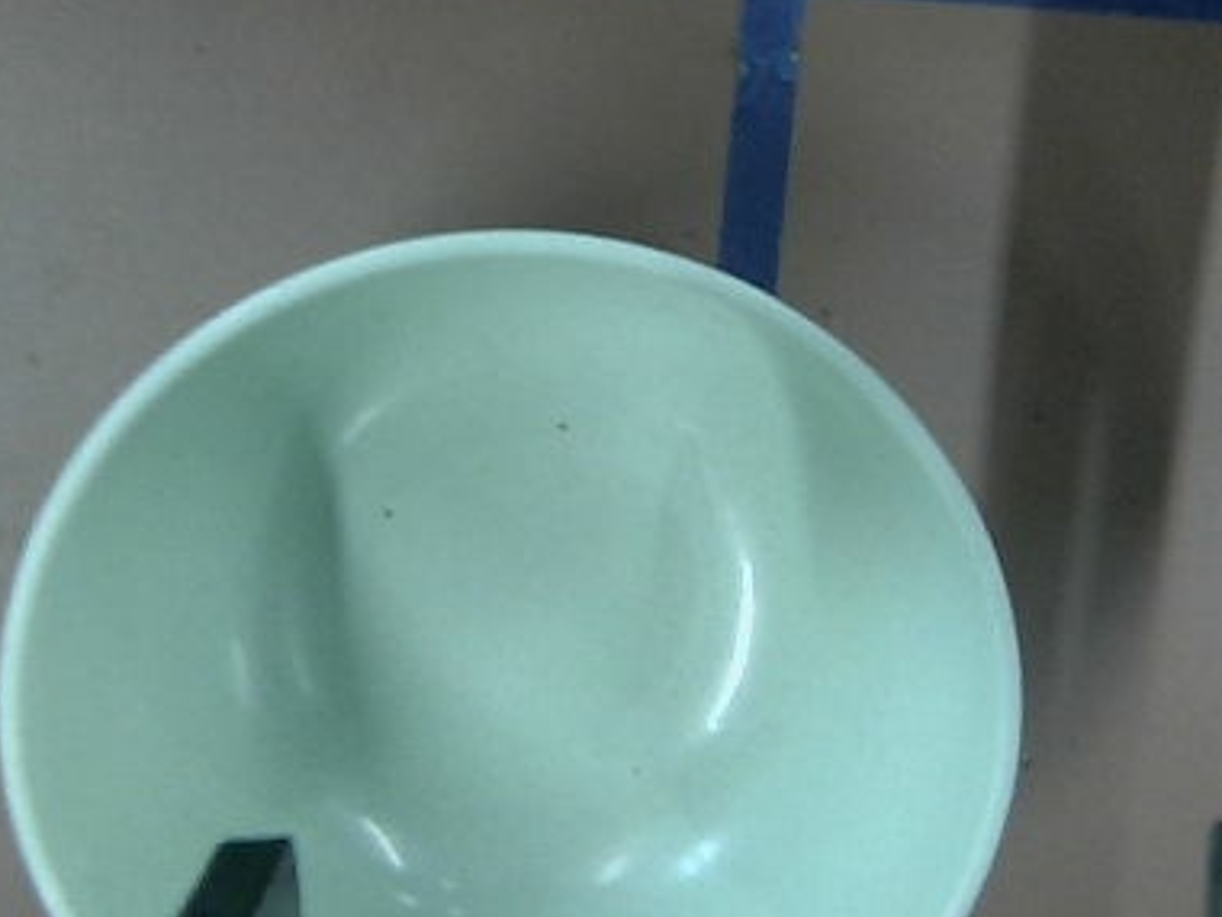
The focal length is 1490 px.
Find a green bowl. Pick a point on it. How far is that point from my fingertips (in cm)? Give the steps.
Where the fingertips would meet: at (747, 874), depth ≈ 16.0 cm
Green bowl: at (522, 574), depth ≈ 24.8 cm
Forward = object depth - fingertip depth = 24.8 - 16.0 = 8.8 cm
Right of the fingertips ≈ -3.1 cm
Down from the fingertips ≈ -1.7 cm
Straight-line distance = sqrt(forward^2 + right^2 + down^2) = sqrt(8.8^2 + (-3.1)^2 + (-1.7)^2) = 9.5 cm
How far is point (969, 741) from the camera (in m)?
0.202
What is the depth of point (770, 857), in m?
0.234
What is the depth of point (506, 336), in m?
0.229
